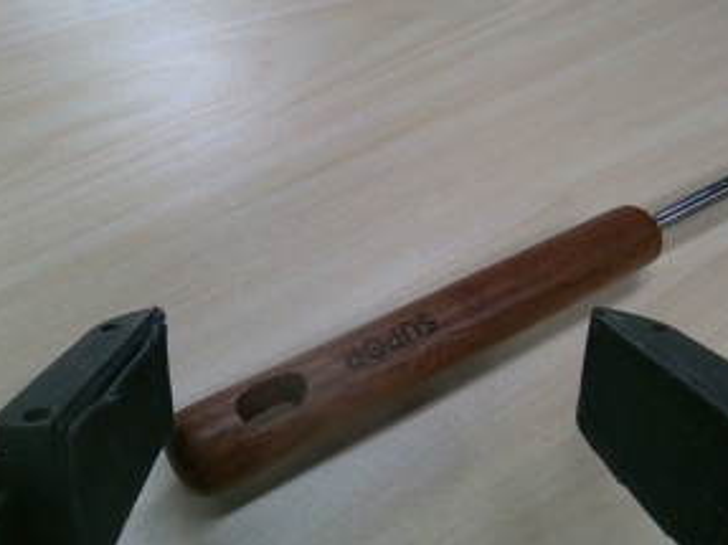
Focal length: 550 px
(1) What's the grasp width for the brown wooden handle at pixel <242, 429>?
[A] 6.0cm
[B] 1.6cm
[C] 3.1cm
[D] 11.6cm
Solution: [B]
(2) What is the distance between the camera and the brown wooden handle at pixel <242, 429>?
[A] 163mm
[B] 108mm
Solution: [B]
